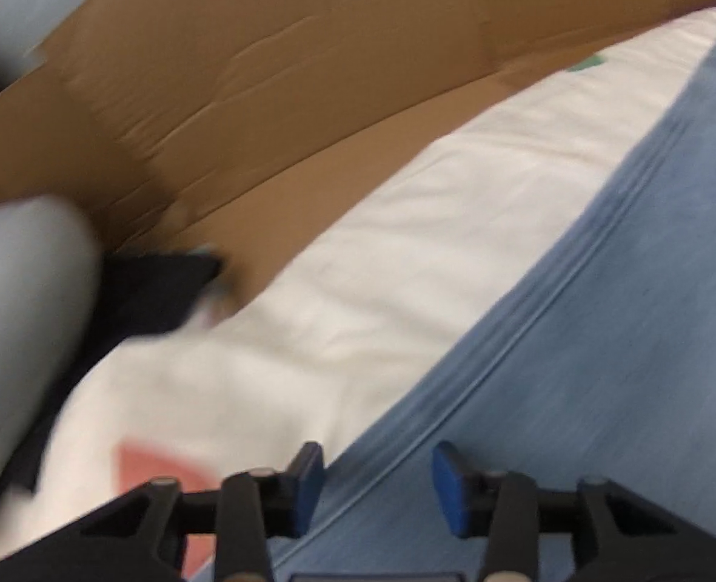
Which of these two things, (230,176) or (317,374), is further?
(230,176)

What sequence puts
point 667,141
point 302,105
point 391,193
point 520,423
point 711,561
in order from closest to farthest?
point 711,561, point 520,423, point 667,141, point 391,193, point 302,105

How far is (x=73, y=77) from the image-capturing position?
0.847 feet

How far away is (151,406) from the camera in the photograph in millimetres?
189

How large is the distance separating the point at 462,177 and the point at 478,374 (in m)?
0.12

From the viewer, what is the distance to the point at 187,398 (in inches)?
7.67

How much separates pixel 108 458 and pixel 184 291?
144 mm

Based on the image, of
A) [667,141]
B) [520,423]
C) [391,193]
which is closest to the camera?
[520,423]

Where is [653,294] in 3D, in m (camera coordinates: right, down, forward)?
(0.119, -0.002, 0.156)

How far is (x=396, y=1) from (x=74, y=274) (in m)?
0.29

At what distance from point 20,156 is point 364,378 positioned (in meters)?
0.32

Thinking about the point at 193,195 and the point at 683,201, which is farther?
the point at 193,195

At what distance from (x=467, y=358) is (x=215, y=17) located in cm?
28.5

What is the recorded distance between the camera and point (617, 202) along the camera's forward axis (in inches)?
7.25

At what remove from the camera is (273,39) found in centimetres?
29.6

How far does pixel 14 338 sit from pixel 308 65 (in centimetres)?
27.4

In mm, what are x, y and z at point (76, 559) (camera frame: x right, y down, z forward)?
(-50, 44, 57)

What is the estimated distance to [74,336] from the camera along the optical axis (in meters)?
0.23

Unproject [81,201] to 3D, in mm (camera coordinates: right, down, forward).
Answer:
(-239, -85, 337)

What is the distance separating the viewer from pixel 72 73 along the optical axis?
0.26 meters

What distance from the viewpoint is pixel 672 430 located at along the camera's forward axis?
0.13 meters

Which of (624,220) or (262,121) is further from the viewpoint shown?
(262,121)

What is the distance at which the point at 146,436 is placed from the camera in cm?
18.0
